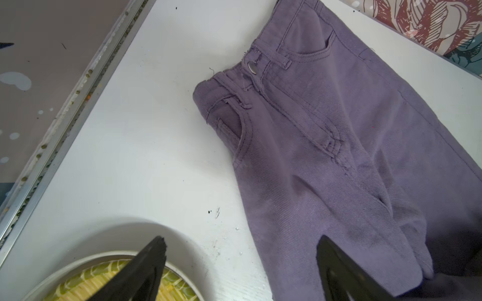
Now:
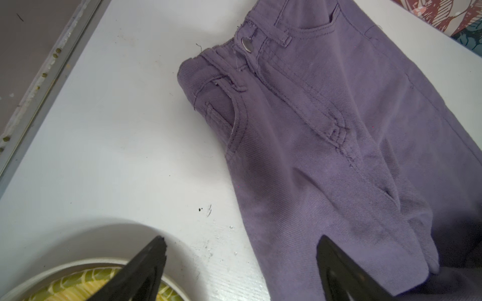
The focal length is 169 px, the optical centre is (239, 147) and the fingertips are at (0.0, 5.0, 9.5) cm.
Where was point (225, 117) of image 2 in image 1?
[234, 130]
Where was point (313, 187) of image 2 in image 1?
[311, 193]
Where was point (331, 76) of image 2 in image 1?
[326, 95]
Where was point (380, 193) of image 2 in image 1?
[374, 200]
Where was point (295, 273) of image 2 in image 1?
[293, 269]
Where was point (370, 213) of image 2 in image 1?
[364, 219]
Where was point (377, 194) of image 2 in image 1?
[371, 201]
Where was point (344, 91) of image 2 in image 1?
[338, 108]
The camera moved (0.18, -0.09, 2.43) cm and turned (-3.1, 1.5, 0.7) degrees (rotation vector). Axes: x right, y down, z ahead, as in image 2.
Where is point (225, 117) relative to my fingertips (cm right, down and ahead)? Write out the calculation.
Same point in image 1: (234, 130)
Lens distortion: small
With the camera's turn undone = (234, 130) rotated by (3.1, -1.5, -0.7) degrees = (229, 121)
Parallax in x = 229 - 225 = 4 px, too small to triangulate
Depth: about 15.2 cm
Right of the camera: about -1.3 cm
Down from the camera: about -2.5 cm
From the fingertips = (right, down, depth) - fingertips = (-1.3, -2.5, 15.2) - (0.0, 5.0, 9.5) = (-1.3, -7.5, 5.7) cm
Between the fingers? no
